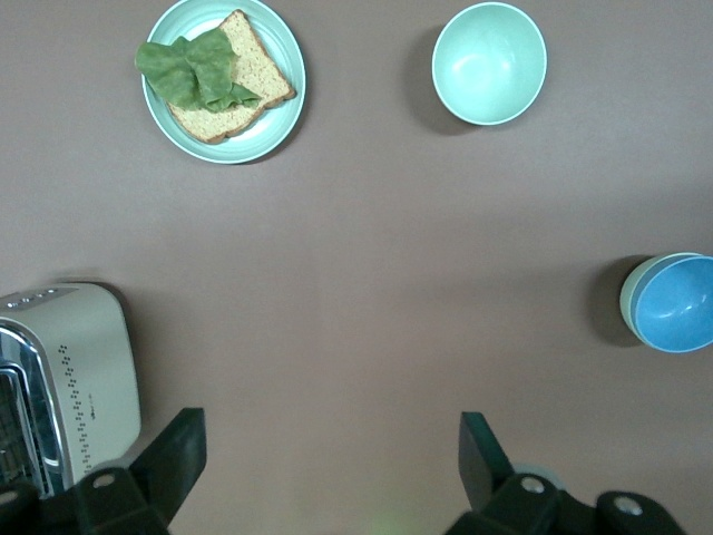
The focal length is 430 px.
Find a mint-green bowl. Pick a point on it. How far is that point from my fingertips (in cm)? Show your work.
Where the fingertips would meet: at (332, 435), depth ≈ 16.4 cm
Mint-green bowl: at (488, 67), depth ≈ 54.3 cm
Ahead = object depth - fingertip depth = 54.3 - 16.4 = 37.9 cm
Right of the fingertips ≈ 17.3 cm
Down from the fingertips ≈ -32.1 cm
Distance = sqrt(ahead^2 + right^2 + down^2) = sqrt(37.9^2 + 17.3^2 + (-32.1)^2) = 52.6 cm
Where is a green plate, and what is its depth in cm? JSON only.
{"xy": [192, 17], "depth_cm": 52.8}
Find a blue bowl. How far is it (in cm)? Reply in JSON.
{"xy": [672, 305], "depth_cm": 59.9}
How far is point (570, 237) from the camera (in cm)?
60.0
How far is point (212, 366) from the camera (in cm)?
62.3
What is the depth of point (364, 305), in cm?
61.1
